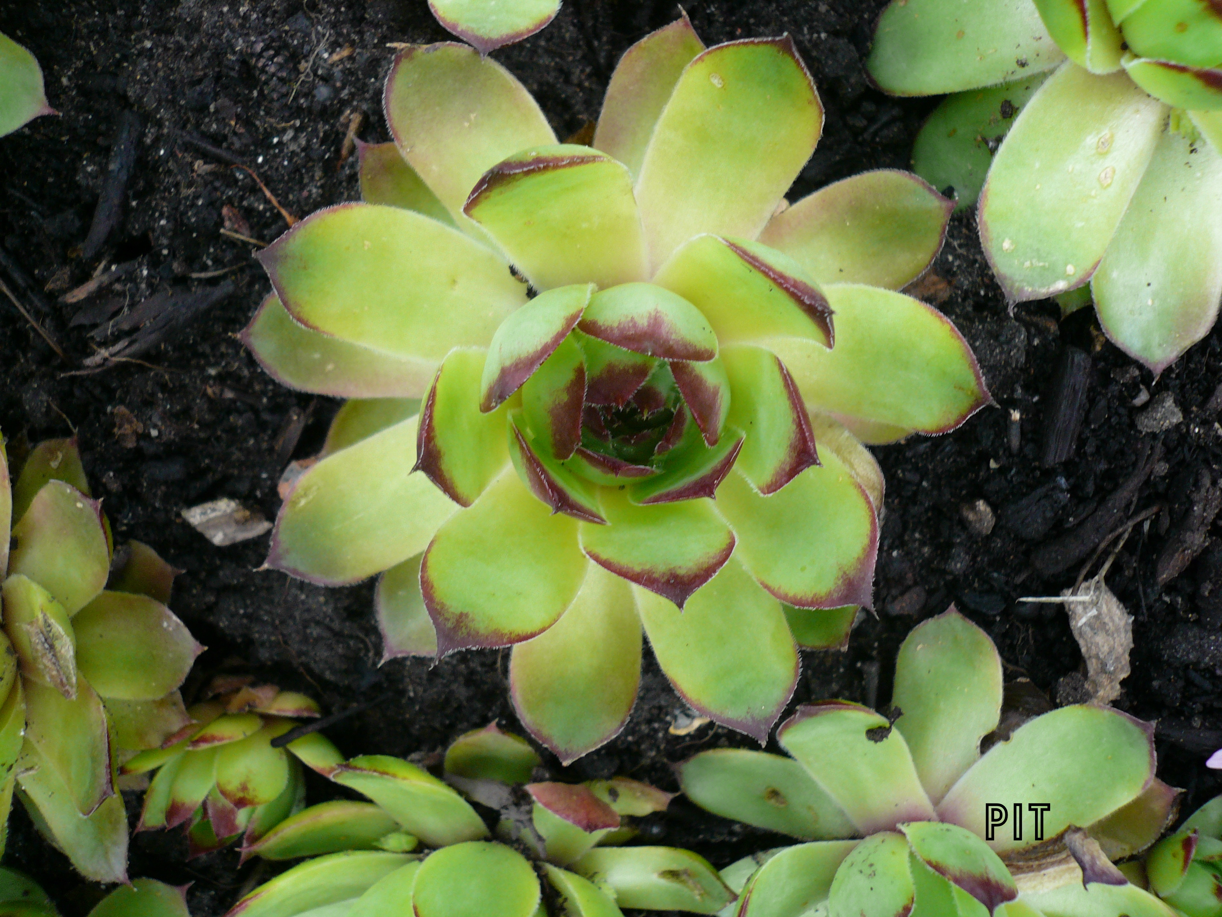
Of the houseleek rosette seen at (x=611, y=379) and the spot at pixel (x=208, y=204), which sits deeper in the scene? the spot at pixel (x=208, y=204)
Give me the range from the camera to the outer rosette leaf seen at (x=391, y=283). about 173 mm
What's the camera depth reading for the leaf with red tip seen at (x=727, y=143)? about 171 mm
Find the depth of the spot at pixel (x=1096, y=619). about 217 mm
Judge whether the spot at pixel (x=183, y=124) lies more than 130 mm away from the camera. yes
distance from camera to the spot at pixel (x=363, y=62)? about 205 mm
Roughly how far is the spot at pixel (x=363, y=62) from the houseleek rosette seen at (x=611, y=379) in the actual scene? about 77 mm
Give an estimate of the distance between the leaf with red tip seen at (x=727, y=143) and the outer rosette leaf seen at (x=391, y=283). about 49 mm
